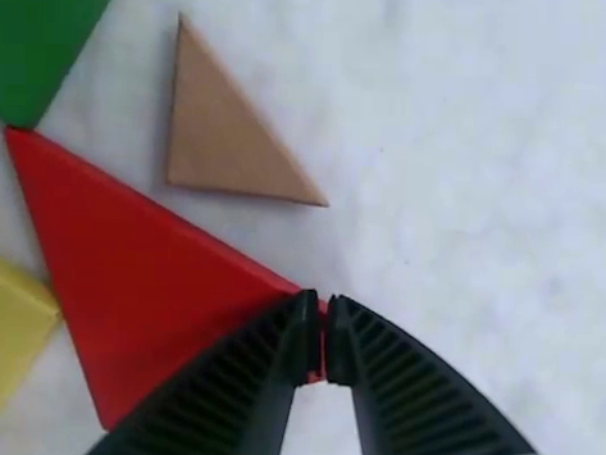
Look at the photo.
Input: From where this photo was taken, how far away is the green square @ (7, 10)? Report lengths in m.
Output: Approx. 0.117 meters
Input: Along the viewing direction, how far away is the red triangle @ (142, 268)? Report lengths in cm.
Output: Approx. 12.5 centimeters
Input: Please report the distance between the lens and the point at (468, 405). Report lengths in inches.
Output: Approx. 3.6 inches
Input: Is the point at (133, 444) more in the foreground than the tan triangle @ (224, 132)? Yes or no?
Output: Yes
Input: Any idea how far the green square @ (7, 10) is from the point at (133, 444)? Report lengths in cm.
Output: Approx. 8.6 centimeters
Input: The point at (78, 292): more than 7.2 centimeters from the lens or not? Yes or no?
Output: Yes
